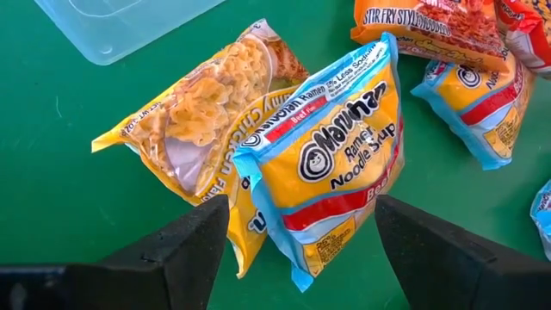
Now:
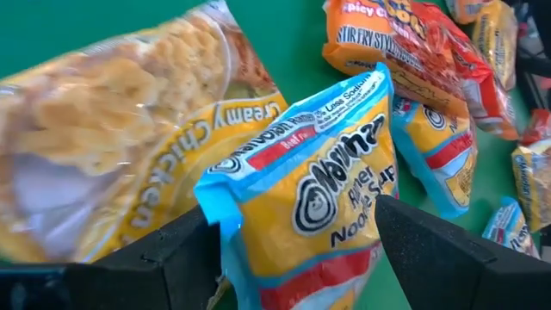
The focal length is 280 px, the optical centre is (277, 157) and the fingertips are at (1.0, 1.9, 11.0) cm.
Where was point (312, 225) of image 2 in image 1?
[314, 175]
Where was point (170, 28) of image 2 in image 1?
[231, 51]
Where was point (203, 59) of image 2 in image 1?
[253, 68]
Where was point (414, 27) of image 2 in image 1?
out of view
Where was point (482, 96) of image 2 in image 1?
[533, 45]
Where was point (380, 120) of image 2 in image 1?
[381, 86]
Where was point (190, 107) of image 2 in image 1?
[248, 100]
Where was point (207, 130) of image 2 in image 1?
[260, 113]
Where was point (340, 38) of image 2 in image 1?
[366, 20]
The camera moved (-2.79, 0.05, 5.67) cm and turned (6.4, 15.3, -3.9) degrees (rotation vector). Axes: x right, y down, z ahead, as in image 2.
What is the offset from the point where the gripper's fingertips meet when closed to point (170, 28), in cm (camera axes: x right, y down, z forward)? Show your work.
Match in image 1: (231, 51)
Lens distortion: small
Corrected for the turn = (231, 51) rotated by (-6.4, -15.3, 3.9) degrees = (159, 73)
Shift in y = 73 − 28 = 45 px
Pixels from centre = 73 − 157 = -84 px
Depth = (focal length × move down − pixels from centre × move ahead) ÷ shift = (280 × 0.05 − (-84) × 5.67) ÷ 45 = (14 − (-476.28)) ÷ 45 = 490.28 ÷ 45 = 10.9 cm
Right of the camera = (x − centre x) × depth ÷ focal length = (170 − 277) × 10.9 ÷ 280 = -4.2 cm
Down from the camera = (y − centre y) × depth ÷ focal length = (28 − 157) × 10.9 ÷ 280 = -5.0 cm
Offset = (right, down, depth) − fingertips = (-4.2, -5.0, 10.9) − (1.0, 1.9, 11.0) = (-5.2, -6.9, -0.1) cm
Between the fingers? no
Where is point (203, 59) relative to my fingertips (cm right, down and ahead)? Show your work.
Match in image 1: (253, 68)
Lens distortion: small
Corrected for the turn = (253, 68) rotated by (-6.4, -15.3, 3.9) degrees = (181, 93)
Shift in y = 93 − 59 = 34 px
Pixels from centre = 93 − 157 = -64 px
Depth = (focal length × move down − pixels from centre × move ahead) ÷ shift = (280 × 0.05 − (-64) × 5.67) ÷ 34 = (14 − (-362.88)) ÷ 34 = 376.88 ÷ 34 = 11.1 cm
Right of the camera = (x − centre x) × depth ÷ focal length = (203 − 277) × 11.1 ÷ 280 = -2.9 cm
Down from the camera = (y − centre y) × depth ÷ focal length = (59 − 157) × 11.1 ÷ 280 = -3.9 cm
Offset = (right, down, depth) − fingertips = (-2.9, -3.9, 11.1) − (1.0, 1.9, 11.0) = (-3.9, -5.8, 0.1) cm
Between the fingers? no
